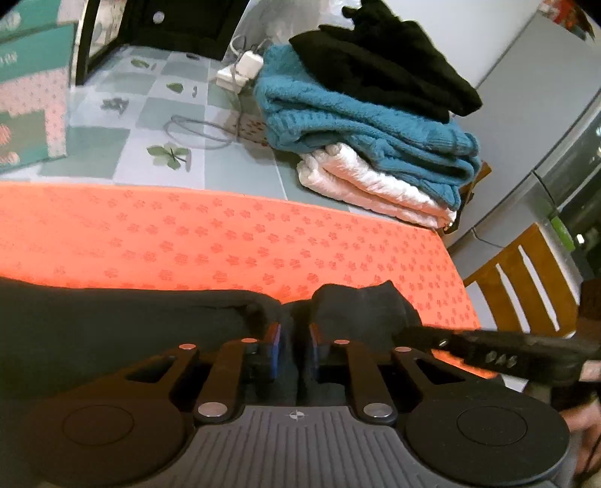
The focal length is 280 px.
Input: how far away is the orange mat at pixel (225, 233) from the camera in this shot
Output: 25.7cm.
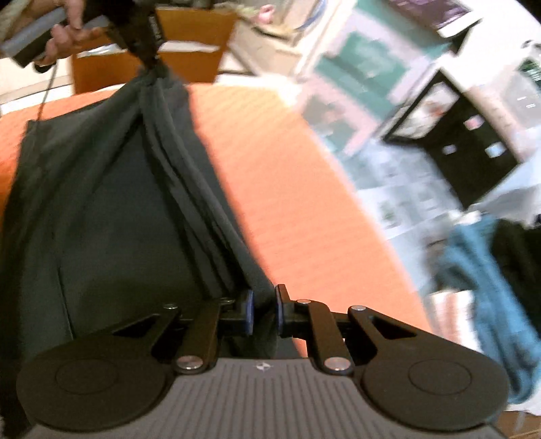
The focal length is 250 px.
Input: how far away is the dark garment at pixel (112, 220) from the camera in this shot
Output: 21.3cm.
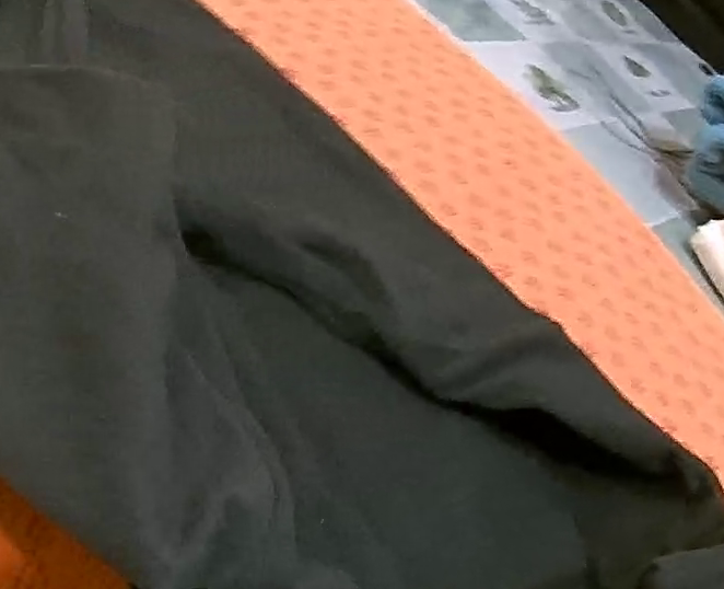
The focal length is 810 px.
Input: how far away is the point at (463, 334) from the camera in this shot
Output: 35.1cm.
